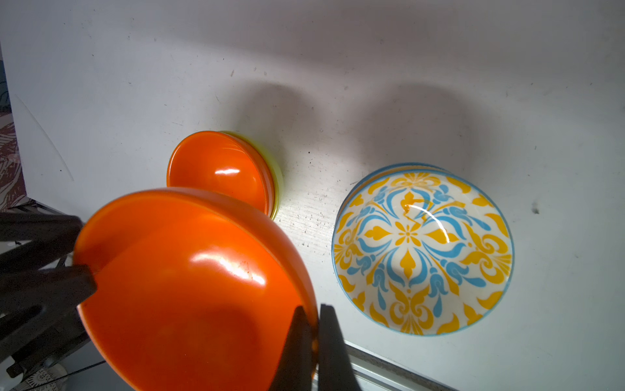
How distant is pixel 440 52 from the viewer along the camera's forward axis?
204 mm

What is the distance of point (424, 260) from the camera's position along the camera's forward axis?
7.85 inches

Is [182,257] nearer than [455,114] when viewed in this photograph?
Yes

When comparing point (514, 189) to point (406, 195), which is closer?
point (406, 195)

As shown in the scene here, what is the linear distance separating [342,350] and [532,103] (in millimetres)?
255

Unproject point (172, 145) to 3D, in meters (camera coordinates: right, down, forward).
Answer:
(-0.197, -0.062, 0.307)

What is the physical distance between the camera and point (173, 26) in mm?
266

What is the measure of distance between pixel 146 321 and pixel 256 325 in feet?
0.172

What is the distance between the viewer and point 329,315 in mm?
87

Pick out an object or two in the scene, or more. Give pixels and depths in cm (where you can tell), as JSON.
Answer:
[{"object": "yellow-blue floral bowl", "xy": [422, 247], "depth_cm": 19.9}, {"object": "lime green bowl", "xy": [278, 169]}]

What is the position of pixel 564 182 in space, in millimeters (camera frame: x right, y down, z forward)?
(232, -9, 201)

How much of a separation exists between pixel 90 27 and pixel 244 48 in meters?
0.237

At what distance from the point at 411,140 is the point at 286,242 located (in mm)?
194

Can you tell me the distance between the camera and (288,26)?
0.233m

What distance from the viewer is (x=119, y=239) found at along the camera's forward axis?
0.328 ft

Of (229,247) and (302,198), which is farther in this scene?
(302,198)

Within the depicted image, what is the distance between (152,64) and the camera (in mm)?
286

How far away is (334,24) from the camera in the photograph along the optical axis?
0.221 meters
